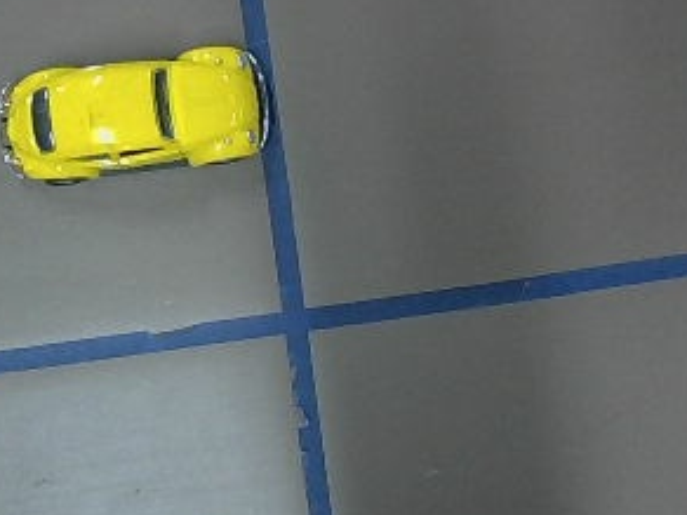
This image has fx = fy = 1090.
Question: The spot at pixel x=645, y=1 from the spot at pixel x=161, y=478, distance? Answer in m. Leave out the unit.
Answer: 0.294

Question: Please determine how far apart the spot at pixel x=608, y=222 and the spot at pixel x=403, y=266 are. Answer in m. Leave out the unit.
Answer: 0.090

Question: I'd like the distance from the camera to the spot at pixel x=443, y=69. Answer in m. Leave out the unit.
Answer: 0.475

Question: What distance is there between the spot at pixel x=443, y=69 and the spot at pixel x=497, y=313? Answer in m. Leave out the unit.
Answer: 0.108

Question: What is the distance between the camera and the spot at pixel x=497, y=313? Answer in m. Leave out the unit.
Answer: 0.477

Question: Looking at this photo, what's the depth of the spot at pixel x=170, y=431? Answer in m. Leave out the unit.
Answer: 0.473

